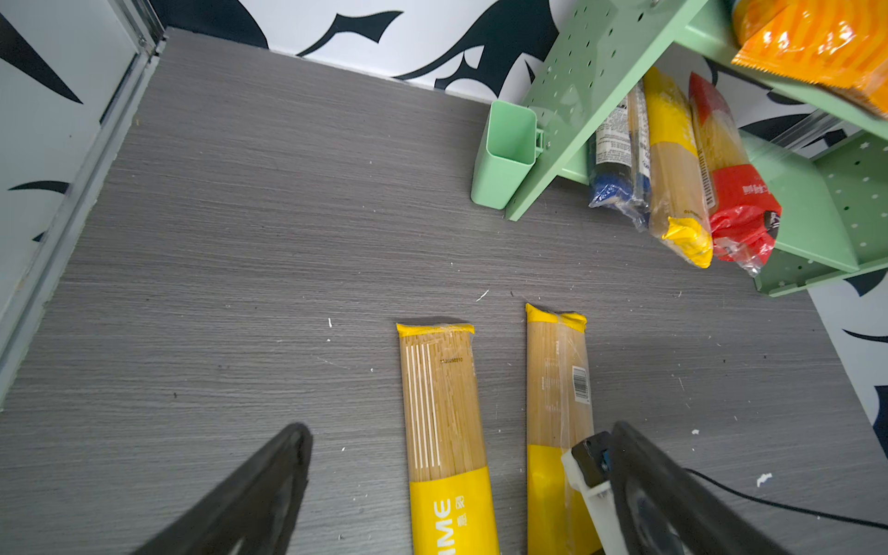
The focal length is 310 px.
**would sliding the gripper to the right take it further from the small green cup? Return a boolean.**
false

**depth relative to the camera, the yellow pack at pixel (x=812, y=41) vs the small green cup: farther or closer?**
closer

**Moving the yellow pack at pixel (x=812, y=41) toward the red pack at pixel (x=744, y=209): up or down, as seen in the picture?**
down

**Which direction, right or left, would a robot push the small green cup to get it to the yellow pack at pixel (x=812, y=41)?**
right

